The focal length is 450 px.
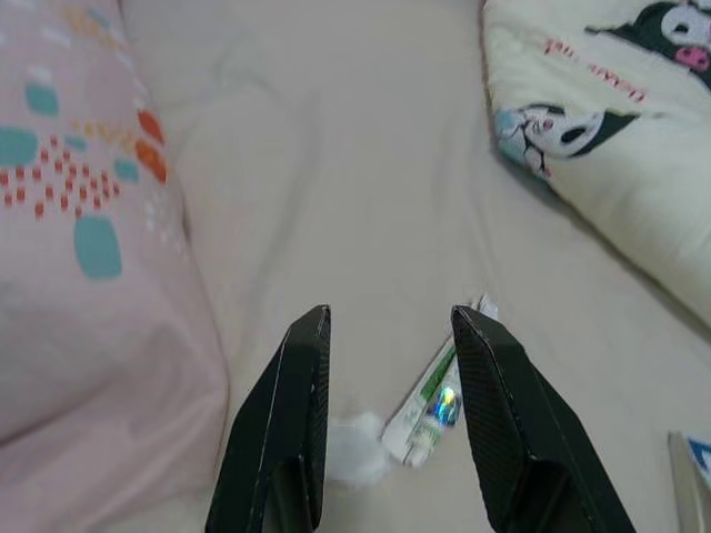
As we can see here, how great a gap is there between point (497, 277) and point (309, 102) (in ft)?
0.977

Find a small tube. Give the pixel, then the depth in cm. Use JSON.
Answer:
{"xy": [436, 391], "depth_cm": 33.1}

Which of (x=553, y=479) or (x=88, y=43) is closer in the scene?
(x=553, y=479)

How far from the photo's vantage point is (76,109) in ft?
0.949

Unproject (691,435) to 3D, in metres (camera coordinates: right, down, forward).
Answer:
(0.262, 0.133, 0.347)

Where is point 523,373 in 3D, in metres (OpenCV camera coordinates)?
(0.030, 0.020, 0.081)

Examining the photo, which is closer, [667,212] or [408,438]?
[408,438]

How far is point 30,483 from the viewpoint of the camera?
0.867ft

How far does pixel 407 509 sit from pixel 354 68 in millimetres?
511

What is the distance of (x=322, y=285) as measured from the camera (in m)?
0.384

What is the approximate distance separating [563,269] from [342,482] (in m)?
0.286

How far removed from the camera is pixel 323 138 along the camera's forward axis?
49.4 cm

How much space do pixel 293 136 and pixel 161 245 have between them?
0.819ft

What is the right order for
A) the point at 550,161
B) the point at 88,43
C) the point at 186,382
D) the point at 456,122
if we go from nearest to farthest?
the point at 186,382 → the point at 88,43 → the point at 550,161 → the point at 456,122

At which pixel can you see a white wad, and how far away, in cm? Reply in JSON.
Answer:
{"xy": [356, 434], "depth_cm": 31.1}

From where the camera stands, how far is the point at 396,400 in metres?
0.333

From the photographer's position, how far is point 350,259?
1.325 feet

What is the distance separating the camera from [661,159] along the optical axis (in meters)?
0.385

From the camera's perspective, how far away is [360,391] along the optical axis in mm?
333
